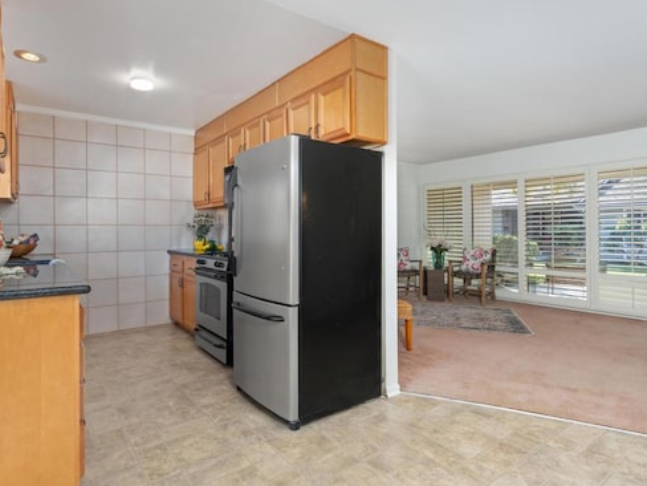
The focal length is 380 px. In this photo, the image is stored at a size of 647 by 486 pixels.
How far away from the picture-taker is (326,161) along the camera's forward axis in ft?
7.41

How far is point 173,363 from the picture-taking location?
3.23 m

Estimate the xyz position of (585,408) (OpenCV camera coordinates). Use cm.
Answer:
(164, 103, 251)

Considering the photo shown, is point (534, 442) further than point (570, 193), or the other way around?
point (570, 193)

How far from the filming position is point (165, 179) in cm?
445

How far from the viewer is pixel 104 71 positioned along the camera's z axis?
281 centimetres

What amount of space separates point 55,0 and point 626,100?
4.69 meters

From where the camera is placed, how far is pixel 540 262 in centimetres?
565

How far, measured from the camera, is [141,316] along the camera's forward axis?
432cm

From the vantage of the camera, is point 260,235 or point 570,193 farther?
point 570,193

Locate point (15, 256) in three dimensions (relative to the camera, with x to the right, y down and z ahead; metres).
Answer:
(-2.58, 0.12, 3.06)

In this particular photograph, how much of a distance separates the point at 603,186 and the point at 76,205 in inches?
247

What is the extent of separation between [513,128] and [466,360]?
9.76ft

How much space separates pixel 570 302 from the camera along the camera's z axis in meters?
5.37

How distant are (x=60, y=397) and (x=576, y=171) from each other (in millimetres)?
6002

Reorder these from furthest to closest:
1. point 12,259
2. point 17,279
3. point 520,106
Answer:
point 520,106
point 12,259
point 17,279

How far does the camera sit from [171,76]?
2.95m

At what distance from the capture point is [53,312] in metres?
1.42

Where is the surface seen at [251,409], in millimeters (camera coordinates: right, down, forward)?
(-464, 1053, 2433)

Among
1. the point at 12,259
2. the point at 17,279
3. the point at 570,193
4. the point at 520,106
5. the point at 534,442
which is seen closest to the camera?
the point at 17,279

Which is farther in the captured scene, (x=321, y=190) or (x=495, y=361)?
(x=495, y=361)

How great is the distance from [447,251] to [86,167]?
535 centimetres

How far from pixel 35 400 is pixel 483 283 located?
5413 mm
